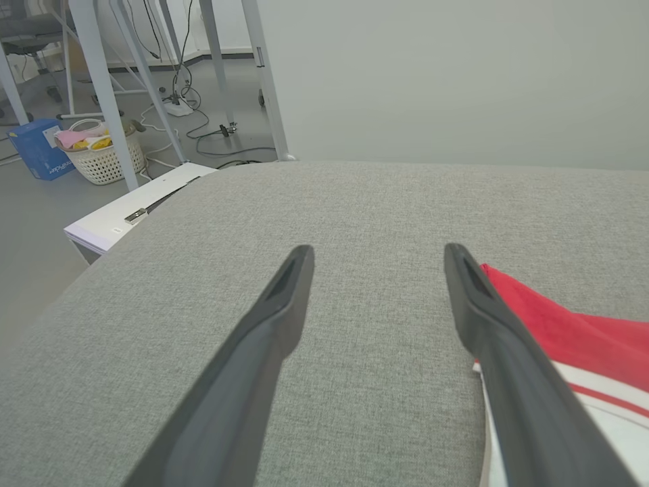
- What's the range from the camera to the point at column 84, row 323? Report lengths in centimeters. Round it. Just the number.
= 28
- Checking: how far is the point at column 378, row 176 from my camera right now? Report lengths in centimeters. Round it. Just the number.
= 39
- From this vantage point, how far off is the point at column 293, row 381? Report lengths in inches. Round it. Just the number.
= 8
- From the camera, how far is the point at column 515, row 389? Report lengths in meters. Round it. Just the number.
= 0.06
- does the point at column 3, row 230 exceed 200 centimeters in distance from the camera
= no
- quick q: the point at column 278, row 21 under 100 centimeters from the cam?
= yes
